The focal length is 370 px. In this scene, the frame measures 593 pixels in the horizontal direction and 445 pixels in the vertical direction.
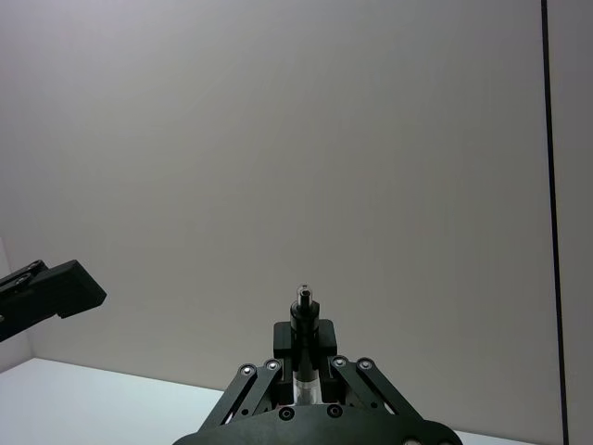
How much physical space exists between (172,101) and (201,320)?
374 millimetres

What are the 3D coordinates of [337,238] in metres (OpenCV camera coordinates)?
(0.056, 0.023, 0.523)

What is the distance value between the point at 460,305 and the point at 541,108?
25.0 cm

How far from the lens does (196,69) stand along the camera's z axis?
0.552 m

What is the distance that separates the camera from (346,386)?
0.141 meters

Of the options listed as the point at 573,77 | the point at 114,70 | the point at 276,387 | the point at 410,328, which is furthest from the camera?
the point at 114,70

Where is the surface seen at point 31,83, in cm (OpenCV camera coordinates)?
(-51.1, -26.6, 69.2)

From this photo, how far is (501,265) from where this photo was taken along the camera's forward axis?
44.0 cm

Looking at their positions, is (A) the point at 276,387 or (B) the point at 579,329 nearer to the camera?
(A) the point at 276,387

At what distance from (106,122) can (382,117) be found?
48.1cm

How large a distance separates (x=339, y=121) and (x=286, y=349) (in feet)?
1.308

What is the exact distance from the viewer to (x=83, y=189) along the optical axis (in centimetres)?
69.6

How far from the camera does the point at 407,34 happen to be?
438mm

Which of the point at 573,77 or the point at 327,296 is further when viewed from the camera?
the point at 327,296

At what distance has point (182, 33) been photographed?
551mm

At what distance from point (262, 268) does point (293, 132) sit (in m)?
0.217

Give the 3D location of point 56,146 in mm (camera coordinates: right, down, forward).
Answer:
(-471, -149, 701)

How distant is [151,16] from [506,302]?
2.146 feet

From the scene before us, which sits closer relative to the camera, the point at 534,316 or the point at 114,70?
the point at 534,316

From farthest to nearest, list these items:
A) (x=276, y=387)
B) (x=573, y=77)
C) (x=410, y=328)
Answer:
(x=410, y=328) → (x=573, y=77) → (x=276, y=387)

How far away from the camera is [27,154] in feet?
2.428

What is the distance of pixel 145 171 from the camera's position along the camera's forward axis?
62.2 cm

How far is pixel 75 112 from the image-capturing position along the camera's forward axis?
66.4cm
